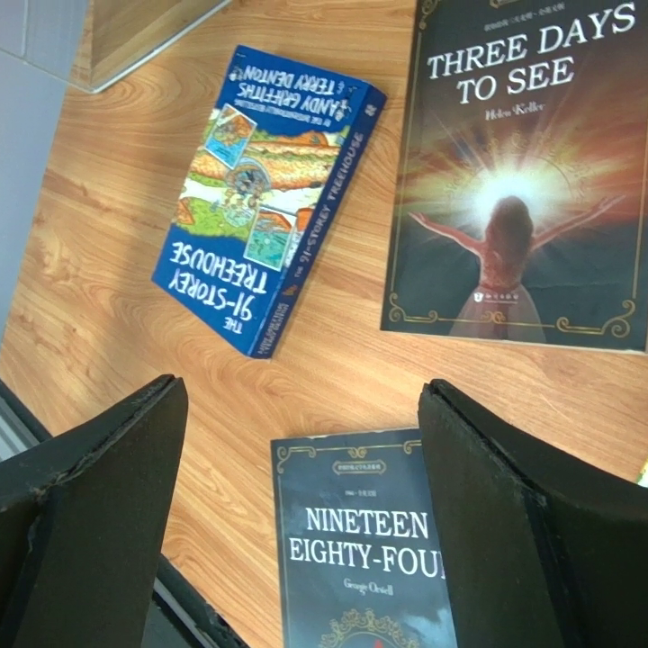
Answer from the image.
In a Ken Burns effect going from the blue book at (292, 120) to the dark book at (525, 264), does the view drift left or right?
right
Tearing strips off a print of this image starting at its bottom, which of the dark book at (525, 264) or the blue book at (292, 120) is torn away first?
the dark book
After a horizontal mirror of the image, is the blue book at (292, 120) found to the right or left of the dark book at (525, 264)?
right
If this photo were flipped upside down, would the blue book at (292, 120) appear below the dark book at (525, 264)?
yes
